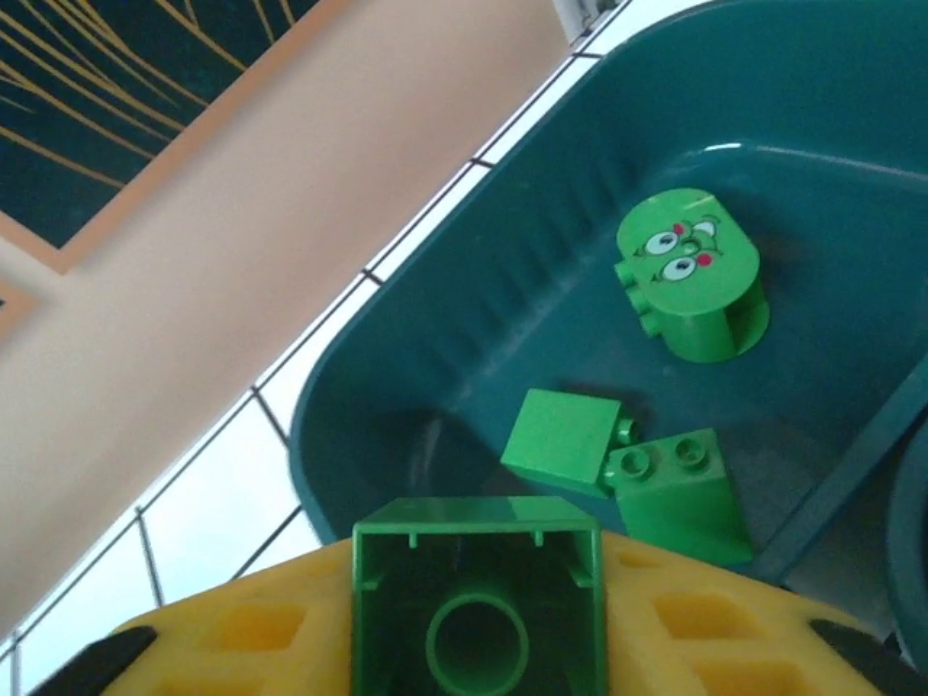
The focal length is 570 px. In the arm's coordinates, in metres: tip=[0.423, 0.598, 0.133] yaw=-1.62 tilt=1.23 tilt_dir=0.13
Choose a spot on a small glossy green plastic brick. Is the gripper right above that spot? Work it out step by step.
Small glossy green plastic brick: pixel (442, 586)
Spot straight below the gripper: (476, 565)
Error right in the picture ≈ 0.002 m
Error up in the picture ≈ -0.008 m
Picture right, in the arm's axes = (cos(yaw), sin(yaw)) = (cos(-1.62), sin(-1.62)) = (-0.049, -0.999)
Picture up, in the arm's axes = (-sin(yaw), cos(yaw)) = (0.999, -0.049)
Move = error right × picture right + error up × picture up = 0.002 × (-0.049, -0.999) + (-0.008) × (0.999, -0.049) = (-0.008, -0.002) m
New position = tip + move = (0.423, 0.598) + (-0.008, -0.002) = (0.415, 0.596) m
Length of the move = √((-0.008)² + (-0.002)²) = 0.008 m
Lined up (within 0.02 m)? 0.008 < 0.02, so yes
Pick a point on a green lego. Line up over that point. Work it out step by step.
Green lego: pixel (688, 271)
Spot straight below the gripper: (476, 565)
Error right in the picture ≈ 0.050 m
Error up in the picture ≈ 0.114 m
Picture right, in the arm's axes = (cos(yaw), sin(yaw)) = (cos(-1.62), sin(-1.62)) = (-0.049, -0.999)
Picture up, in the arm's axes = (-sin(yaw), cos(yaw)) = (0.999, -0.049)
Move = error right × picture right + error up × picture up = 0.050 × (-0.049, -0.999) + 0.114 × (0.999, -0.049) = (0.111, -0.056) m
New position = tip + move = (0.423, 0.598) + (0.111, -0.056) = (0.534, 0.542) m
Length of the move = √(0.111² + (-0.056)²) = 0.124 m
Lined up to begin with (within 0.02 m)? 0.124 ≥ 0.02, so no
